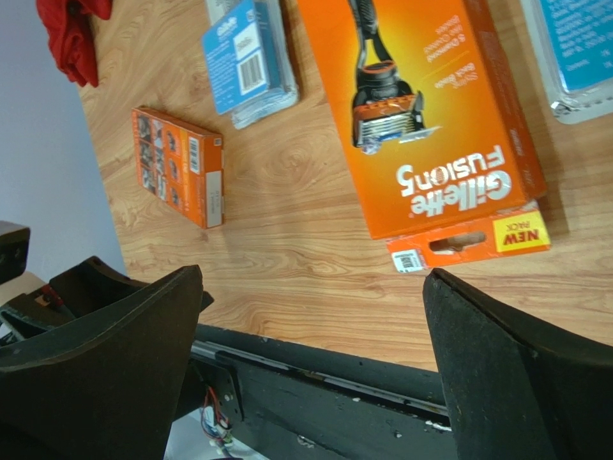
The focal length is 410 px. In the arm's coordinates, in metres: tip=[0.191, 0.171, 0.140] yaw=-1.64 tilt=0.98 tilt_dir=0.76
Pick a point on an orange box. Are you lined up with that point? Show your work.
Orange box: pixel (416, 115)
Spot straight below the gripper: (456, 223)
Error right in the image ~ -0.029 m
Error up in the image ~ 0.054 m
Image right, in the arm's axes = (cos(yaw), sin(yaw)) = (cos(-1.64), sin(-1.64)) = (-0.069, -0.998)
Image up, in the arm's axes = (-sin(yaw), cos(yaw)) = (0.998, -0.069)
Move = error right * image right + error up * image up = -0.029 * (-0.069, -0.998) + 0.054 * (0.998, -0.069) = (0.056, 0.025) m
Target = tip + move = (0.191, 0.171) + (0.056, 0.025) = (0.247, 0.196) m
Distance to move = sqrt(0.056**2 + 0.025**2) = 0.061 m
Lined up (within 0.02 m)? 0.061 >= 0.02, so no
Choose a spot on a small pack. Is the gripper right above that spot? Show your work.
Small pack: pixel (177, 163)
Spot straight below the gripper: (456, 223)
Error right in the image ~ -0.326 m
Error up in the image ~ 0.002 m
Image right, in the arm's axes = (cos(yaw), sin(yaw)) = (cos(-1.64), sin(-1.64)) = (-0.069, -0.998)
Image up, in the arm's axes = (-sin(yaw), cos(yaw)) = (0.998, -0.069)
Move = error right * image right + error up * image up = -0.326 * (-0.069, -0.998) + 0.002 * (0.998, -0.069) = (0.024, 0.325) m
Target = tip + move = (0.191, 0.171) + (0.024, 0.325) = (0.215, 0.496) m
Distance to move = sqrt(0.024**2 + 0.325**2) = 0.326 m
Lined up (within 0.02 m)? 0.326 >= 0.02, so no
